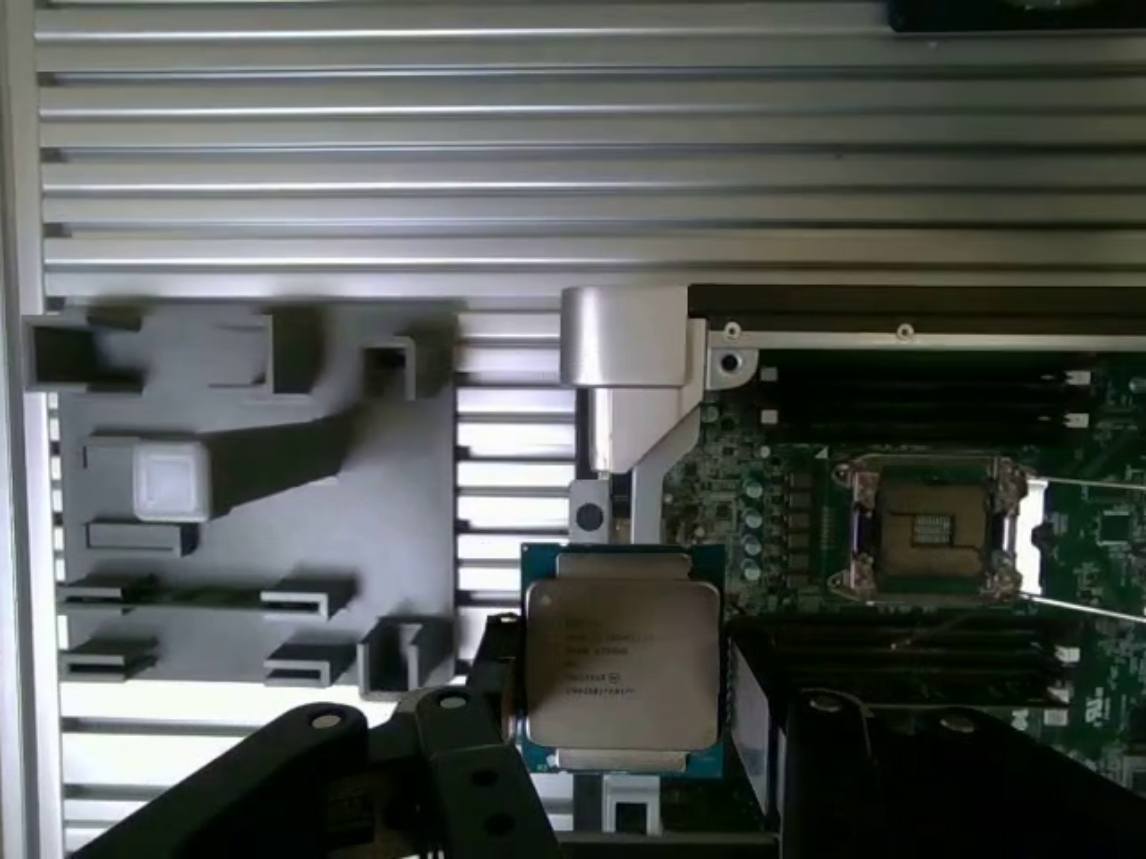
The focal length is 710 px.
<question>Toward which side of the frame must the cpu socket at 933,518 be moved to get to the green motherboard at 758,491? Say left or right.</question>
<answer>left</answer>
<question>Can you confirm whether the cpu socket is wider than 10 cm? Reply YES or NO.</question>
<answer>NO</answer>
